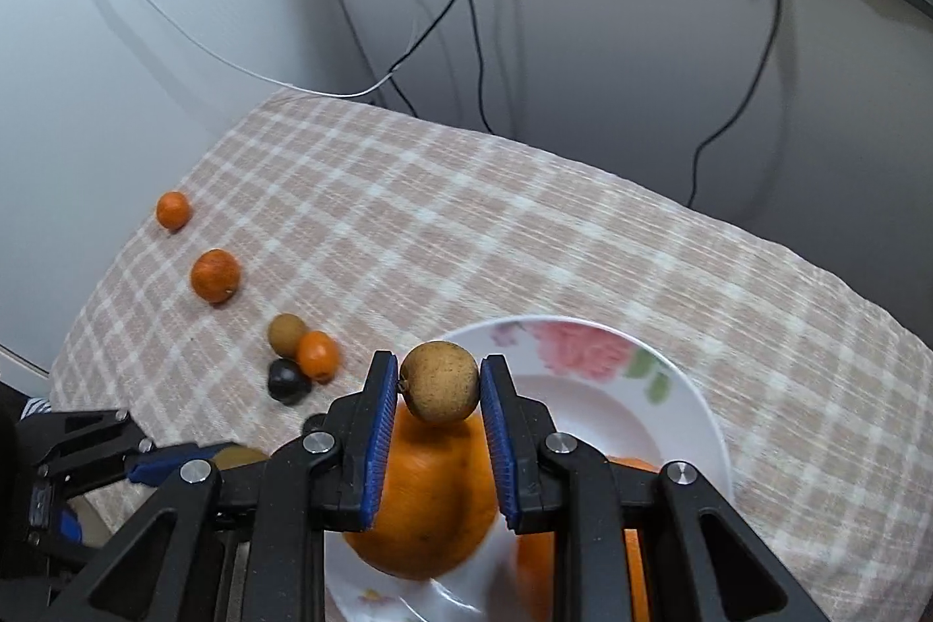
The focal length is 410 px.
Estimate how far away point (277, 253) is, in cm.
29.3
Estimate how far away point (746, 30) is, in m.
0.206
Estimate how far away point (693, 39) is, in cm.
24.9
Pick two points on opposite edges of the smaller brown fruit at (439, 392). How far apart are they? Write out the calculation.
Real size ≈ 2.8 cm
Edges: (439, 340), (439, 425)
Size in pixels = 425 - 340 = 85 px
